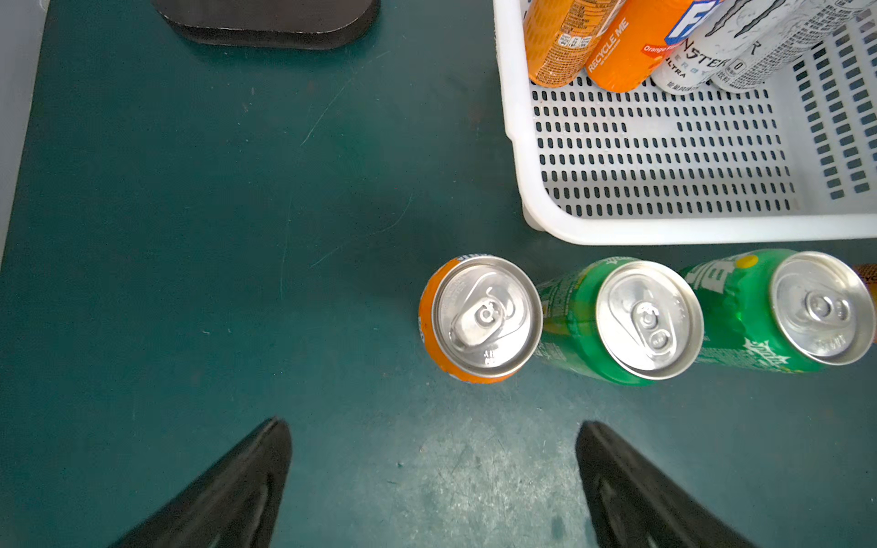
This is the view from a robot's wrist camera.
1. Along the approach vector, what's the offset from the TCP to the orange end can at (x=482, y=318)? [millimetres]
57 mm along the approach axis.
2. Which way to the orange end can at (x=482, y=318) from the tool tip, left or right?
Confirmed: right.
